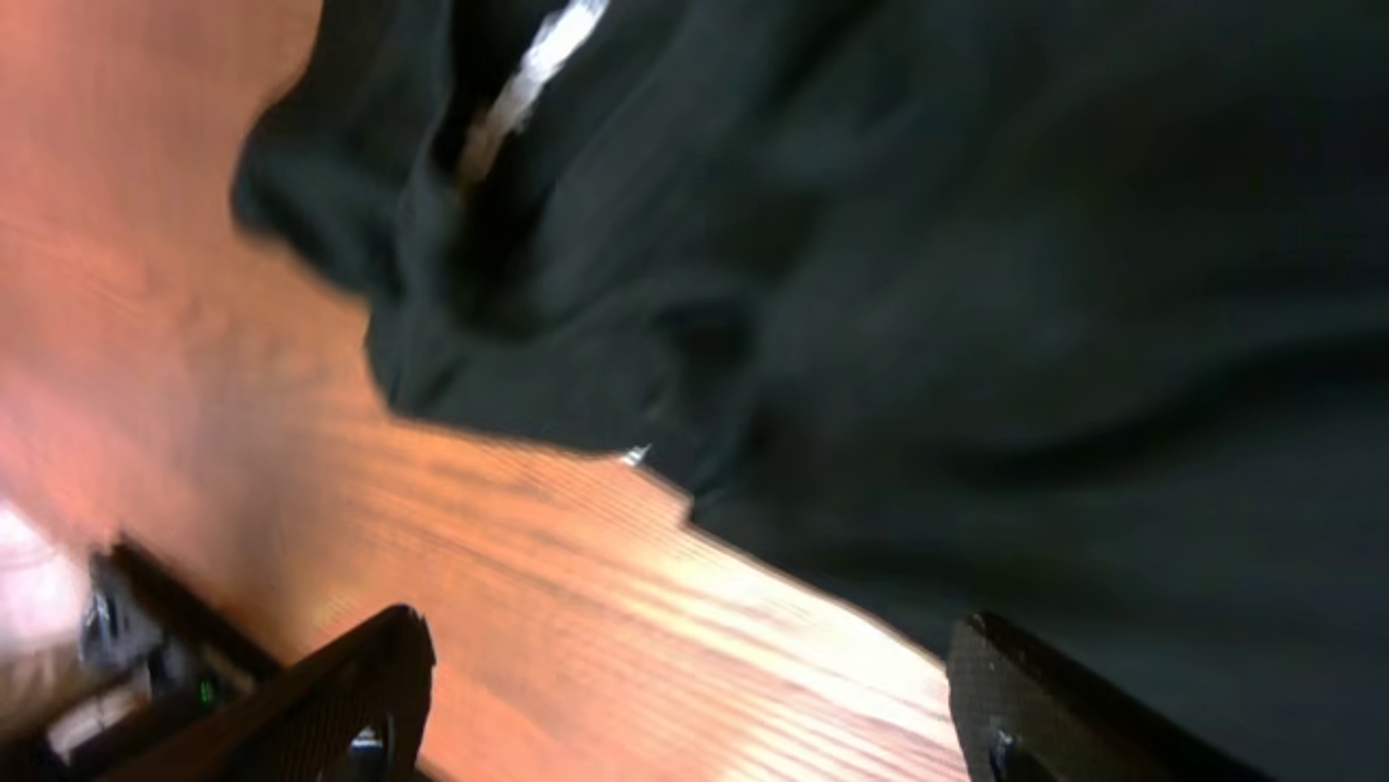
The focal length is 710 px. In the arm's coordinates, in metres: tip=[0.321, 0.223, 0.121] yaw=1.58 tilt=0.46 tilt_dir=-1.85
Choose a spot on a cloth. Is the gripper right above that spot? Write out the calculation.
Cloth: pixel (927, 257)
Where the gripper would land: (849, 432)
Offset right in the picture ≈ 0.015 m
Offset up in the picture ≈ 0.044 m
Picture right, in the arm's axes = (cos(yaw), sin(yaw)) = (cos(1.58), sin(1.58)) = (-0.009, 1.000)
Picture up, in the arm's axes = (-sin(yaw), cos(yaw)) = (-1.000, -0.009)
Move = offset right × picture right + offset up × picture up = 0.015 × (-0.009, 1.000) + 0.044 × (-1.000, -0.009) = (-0.044, 0.015) m
Goal = tip + move = (0.321, 0.223) + (-0.044, 0.015) = (0.277, 0.238) m
Length of the move = √((-0.044)² + 0.015²) = 0.046 m
Lined up (within 0.02 m)? 0.046 ≥ 0.02, so no
